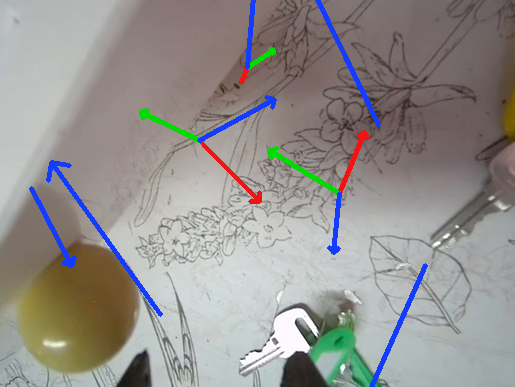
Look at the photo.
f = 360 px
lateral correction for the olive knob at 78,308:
Left.
